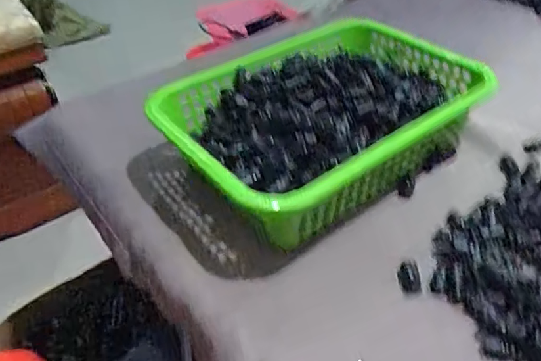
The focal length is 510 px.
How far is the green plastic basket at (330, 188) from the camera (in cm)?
52.3
